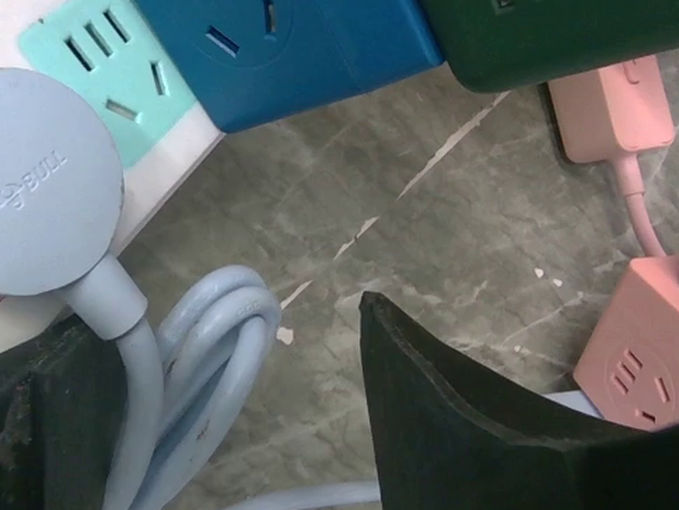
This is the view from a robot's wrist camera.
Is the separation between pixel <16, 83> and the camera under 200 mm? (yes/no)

yes

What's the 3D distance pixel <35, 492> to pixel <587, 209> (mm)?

271 mm

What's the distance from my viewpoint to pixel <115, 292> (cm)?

10.5 cm

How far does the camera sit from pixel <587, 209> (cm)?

29.6 cm

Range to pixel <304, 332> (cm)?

23.6 cm

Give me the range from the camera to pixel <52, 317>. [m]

0.114 m

